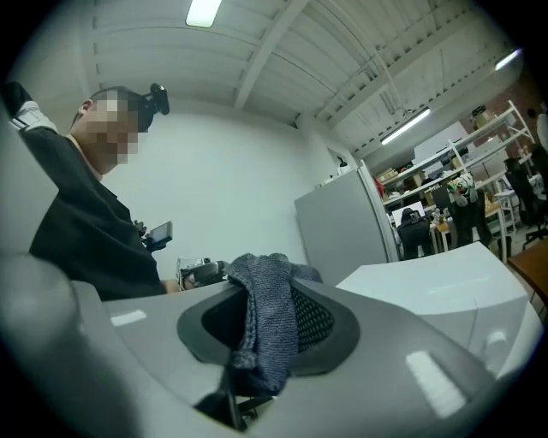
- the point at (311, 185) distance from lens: 51.8 inches.
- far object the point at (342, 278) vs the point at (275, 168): The point at (275, 168).
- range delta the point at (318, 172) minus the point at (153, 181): 30.6 inches.
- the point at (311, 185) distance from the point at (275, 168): 17.2 inches.
